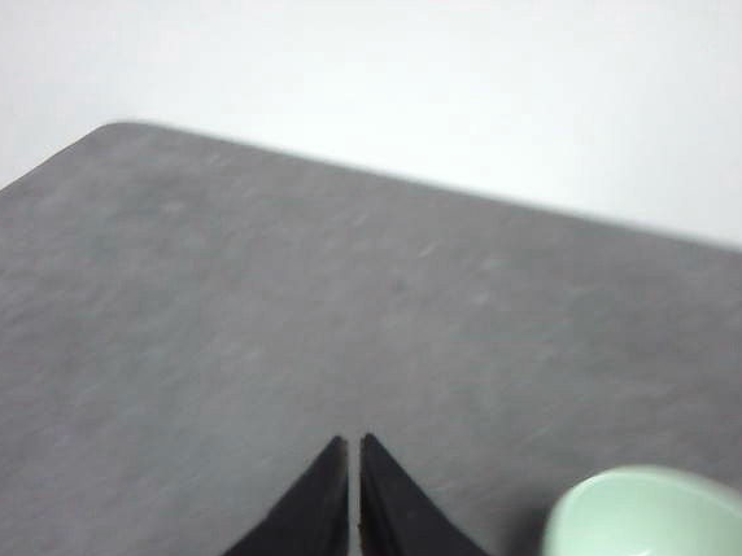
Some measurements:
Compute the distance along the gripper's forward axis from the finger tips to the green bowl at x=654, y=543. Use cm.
Approximately 12.8 cm

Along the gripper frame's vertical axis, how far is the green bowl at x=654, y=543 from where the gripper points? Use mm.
Down: 139 mm

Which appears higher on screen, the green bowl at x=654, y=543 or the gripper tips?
The gripper tips

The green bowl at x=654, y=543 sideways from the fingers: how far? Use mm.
Right: 147 mm

